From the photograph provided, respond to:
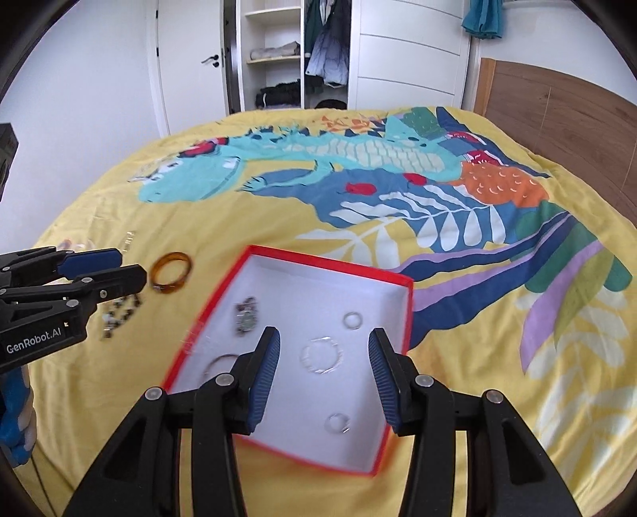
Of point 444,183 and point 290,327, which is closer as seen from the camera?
point 290,327

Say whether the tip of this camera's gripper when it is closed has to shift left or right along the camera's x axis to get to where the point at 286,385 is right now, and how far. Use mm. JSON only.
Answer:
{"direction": "left", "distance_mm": 38}

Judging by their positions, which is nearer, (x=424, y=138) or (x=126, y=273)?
(x=126, y=273)

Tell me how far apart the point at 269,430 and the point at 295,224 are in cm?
29.1

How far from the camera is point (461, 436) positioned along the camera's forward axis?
170 millimetres

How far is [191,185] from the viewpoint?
501mm

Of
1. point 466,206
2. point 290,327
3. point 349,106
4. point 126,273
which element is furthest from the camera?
point 349,106

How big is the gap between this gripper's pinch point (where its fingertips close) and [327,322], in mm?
141

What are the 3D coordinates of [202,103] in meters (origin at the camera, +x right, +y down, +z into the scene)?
(-1.017, -1.403, 1.519)

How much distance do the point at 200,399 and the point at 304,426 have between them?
6.55 inches

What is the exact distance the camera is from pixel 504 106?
73.8 cm

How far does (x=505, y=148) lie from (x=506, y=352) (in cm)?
67.4

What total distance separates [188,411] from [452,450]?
8.0 cm

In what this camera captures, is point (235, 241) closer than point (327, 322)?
No

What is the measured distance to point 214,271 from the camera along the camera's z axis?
0.317 metres

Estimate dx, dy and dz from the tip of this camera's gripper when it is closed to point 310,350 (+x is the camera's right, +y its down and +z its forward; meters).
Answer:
(-0.015, 0.046, 0.118)

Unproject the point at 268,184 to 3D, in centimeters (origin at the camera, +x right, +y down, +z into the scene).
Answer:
(-11.5, -18.1, 48.1)

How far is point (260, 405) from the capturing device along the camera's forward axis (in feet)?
0.255

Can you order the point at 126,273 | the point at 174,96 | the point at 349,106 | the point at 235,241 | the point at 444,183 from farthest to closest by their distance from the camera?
the point at 174,96 → the point at 349,106 → the point at 444,183 → the point at 235,241 → the point at 126,273

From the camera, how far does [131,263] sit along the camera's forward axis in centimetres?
32.9

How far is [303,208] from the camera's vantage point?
0.408m

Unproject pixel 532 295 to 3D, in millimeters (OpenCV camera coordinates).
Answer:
(313, 37, 268)

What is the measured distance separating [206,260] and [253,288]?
0.096m

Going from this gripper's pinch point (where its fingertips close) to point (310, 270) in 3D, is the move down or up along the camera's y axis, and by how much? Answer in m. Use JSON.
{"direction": "up", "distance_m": 0.037}

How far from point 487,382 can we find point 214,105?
88.09 inches

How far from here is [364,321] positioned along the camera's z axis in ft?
0.881

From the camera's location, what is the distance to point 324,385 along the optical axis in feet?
0.726
